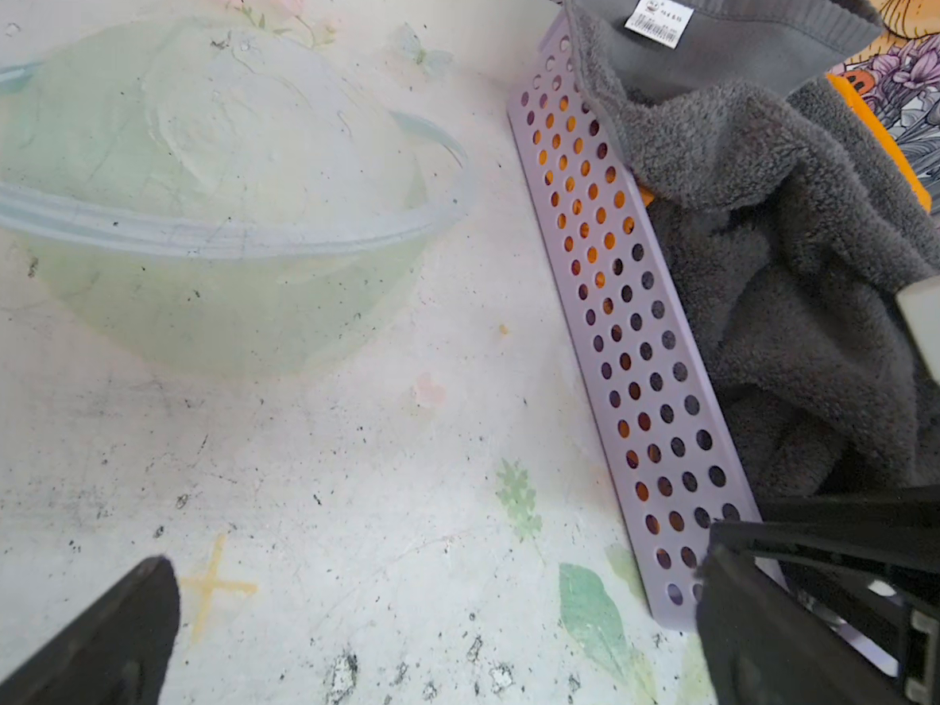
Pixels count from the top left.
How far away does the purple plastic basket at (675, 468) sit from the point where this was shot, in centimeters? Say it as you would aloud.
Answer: Twenty-five centimetres
